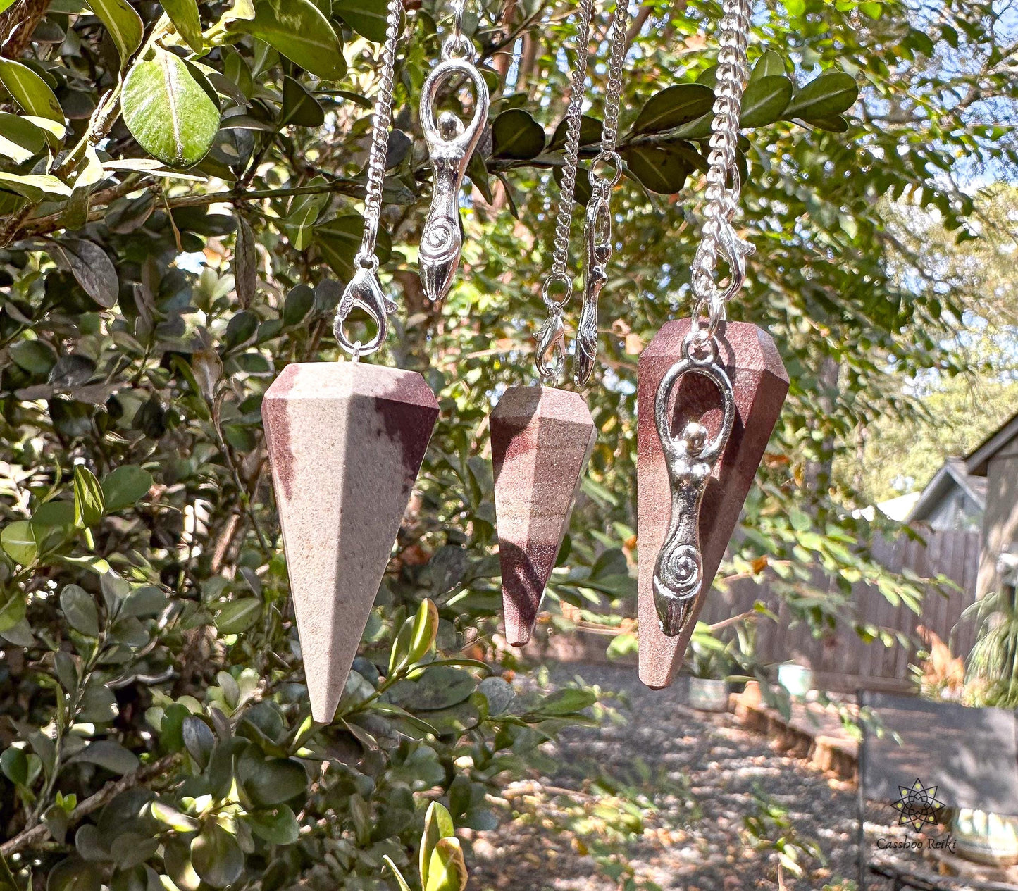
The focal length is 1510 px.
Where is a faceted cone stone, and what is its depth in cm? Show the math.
Location: (728, 472)
Edges: (649, 685), (734, 322)
Size in pixels = sqrt((734 - 649)**2 + (685 - 322)**2) = 373 px
Actual size ~ 3.8 cm
Depth = focal length * actual size / size in pixels = 1510 * 3.8 / 373 = 15.4 cm
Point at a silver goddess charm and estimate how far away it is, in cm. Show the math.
Location: (686, 491)
Edges: (672, 635), (690, 342)
Size in pixels = sqrt((690 - 672)**2 + (635 - 342)**2) = 294 px
Actual size ~ 2.8 cm
Depth = focal length * actual size / size in pixels = 1510 * 2.8 / 294 = 14.4 cm
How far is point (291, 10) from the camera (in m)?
0.15
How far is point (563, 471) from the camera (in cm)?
17.8
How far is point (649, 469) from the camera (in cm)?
15.7
